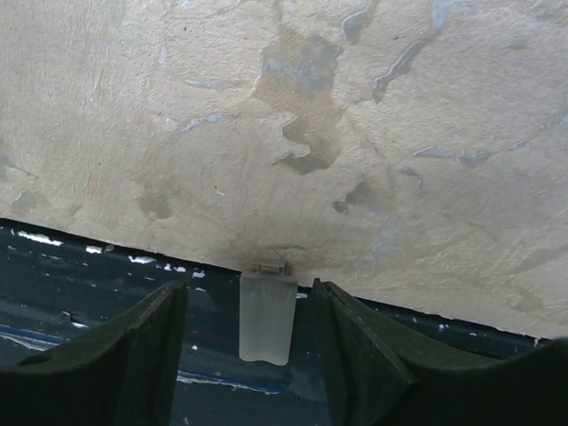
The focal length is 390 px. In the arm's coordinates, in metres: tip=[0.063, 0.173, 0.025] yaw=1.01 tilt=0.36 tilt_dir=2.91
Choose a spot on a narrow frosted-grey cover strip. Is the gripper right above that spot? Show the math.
Narrow frosted-grey cover strip: at (266, 314)
Spot straight below the gripper: (253, 267)
Error right in the picture ≈ 0.005 m
Error up in the picture ≈ -0.024 m
Picture right, in the arm's axes = (cos(yaw), sin(yaw)) = (cos(1.01), sin(1.01)) = (0.532, 0.847)
Picture up, in the arm's axes = (-sin(yaw), cos(yaw)) = (-0.847, 0.532)
Move = error right * picture right + error up * picture up = 0.005 * (0.532, 0.847) + (-0.024) * (-0.847, 0.532) = (0.023, -0.009) m
Target = tip + move = (0.063, 0.173) + (0.023, -0.009) = (0.086, 0.164) m
Length of the move = sqrt(0.023^2 + (-0.009)^2) = 0.025 m
Lined up (within 0.02 m)? 0.025 >= 0.02, so no
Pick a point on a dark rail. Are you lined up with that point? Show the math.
Dark rail: at (5, 257)
Spot straight below the gripper: (253, 267)
Error right in the picture ≈ -0.112 m
Error up in the picture ≈ -0.003 m
Picture right, in the arm's axes = (cos(yaw), sin(yaw)) = (cos(1.01), sin(1.01)) = (0.532, 0.847)
Picture up, in the arm's axes = (-sin(yaw), cos(yaw)) = (-0.847, 0.532)
Move = error right * picture right + error up * picture up = -0.112 * (0.532, 0.847) + (-0.003) * (-0.847, 0.532) = (-0.057, -0.096) m
Target = tip + move = (0.063, 0.173) + (-0.057, -0.096) = (0.006, 0.077) m
Length of the move = sqrt((-0.057)^2 + (-0.096)^2) = 0.112 m
Lined up (within 0.02 m)? 0.112 >= 0.02, so no
